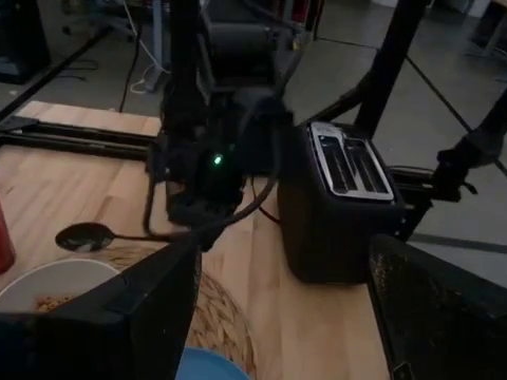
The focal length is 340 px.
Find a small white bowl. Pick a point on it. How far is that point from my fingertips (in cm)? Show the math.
Where the fingertips would meet: pixel (292, 253), depth: about 11.0 cm
Small white bowl: pixel (64, 278), depth: about 43.2 cm
Ahead = object depth - fingertip depth = 43.2 - 11.0 = 32.2 cm
Right of the fingertips: about -25.9 cm
Down from the fingertips: about 8.9 cm
Total distance = sqrt(ahead^2 + right^2 + down^2) = sqrt(32.2^2 + (-25.9)^2 + 8.9^2) = 42.3 cm
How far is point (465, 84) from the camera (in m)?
4.225
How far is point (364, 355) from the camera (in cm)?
48.7
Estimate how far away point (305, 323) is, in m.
0.509
